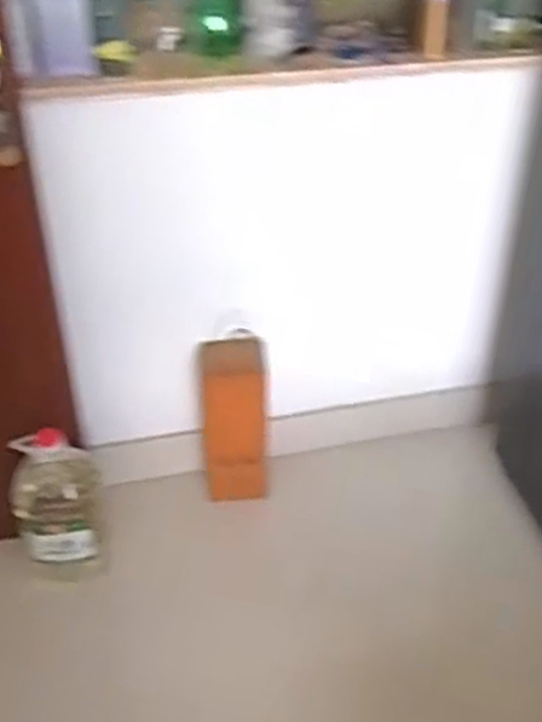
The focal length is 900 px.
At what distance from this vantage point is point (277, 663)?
2041 millimetres

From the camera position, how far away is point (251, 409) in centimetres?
194.9

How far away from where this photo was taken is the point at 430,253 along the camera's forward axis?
194.8 cm

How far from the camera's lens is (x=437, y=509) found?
204.2 centimetres

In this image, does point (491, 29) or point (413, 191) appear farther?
point (413, 191)

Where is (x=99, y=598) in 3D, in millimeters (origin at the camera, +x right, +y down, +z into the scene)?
(-375, 523, 2020)

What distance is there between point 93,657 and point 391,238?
3.659 feet

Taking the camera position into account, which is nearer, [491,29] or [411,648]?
[491,29]

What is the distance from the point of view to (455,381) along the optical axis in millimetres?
2045

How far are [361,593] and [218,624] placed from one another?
0.333m

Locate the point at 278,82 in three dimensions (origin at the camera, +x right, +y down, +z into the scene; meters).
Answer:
(0.016, -0.500, 1.642)

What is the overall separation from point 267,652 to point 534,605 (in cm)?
61.1

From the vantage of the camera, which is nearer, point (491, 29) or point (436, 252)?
point (491, 29)

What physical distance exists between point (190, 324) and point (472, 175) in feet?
2.271

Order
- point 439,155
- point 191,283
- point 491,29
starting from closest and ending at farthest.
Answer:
point 491,29 → point 439,155 → point 191,283

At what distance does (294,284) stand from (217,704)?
95.2cm

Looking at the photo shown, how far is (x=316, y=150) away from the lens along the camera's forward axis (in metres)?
1.846

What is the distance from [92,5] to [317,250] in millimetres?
714

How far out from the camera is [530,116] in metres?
1.719

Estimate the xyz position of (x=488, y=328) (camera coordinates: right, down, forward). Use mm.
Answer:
(487, -73, 1995)

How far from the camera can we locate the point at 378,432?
210.9cm

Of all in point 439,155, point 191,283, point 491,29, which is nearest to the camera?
point 491,29

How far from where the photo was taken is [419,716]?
6.289 ft
